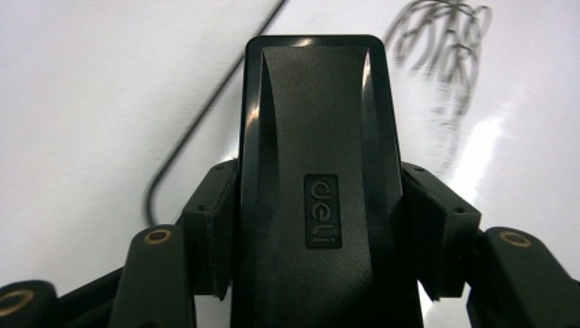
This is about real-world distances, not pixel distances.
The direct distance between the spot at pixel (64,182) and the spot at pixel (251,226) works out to ten centimetres.
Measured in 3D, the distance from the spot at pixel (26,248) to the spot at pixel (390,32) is eighteen centimetres.
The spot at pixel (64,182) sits twelve centimetres from the camera.
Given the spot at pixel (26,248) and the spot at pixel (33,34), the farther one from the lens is the spot at pixel (33,34).
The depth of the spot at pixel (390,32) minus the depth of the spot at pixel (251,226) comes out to seven centimetres.
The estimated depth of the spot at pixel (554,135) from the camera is thirteen centimetres.
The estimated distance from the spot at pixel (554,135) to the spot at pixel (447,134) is five centimetres.
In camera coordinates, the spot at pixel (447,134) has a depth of thirteen centimetres.
